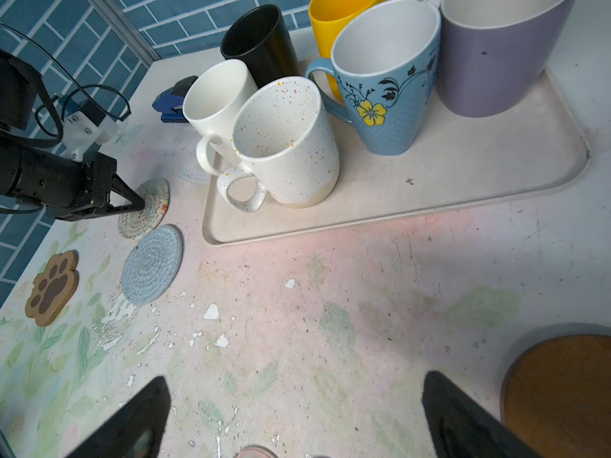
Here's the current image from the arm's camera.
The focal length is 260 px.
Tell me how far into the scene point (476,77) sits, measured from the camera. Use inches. 9.2 inches
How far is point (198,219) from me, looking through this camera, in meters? 0.361 meters
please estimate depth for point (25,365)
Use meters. 0.364 meters
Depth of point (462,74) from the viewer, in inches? 9.4 inches
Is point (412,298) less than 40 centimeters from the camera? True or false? true
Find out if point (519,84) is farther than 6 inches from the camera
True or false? true
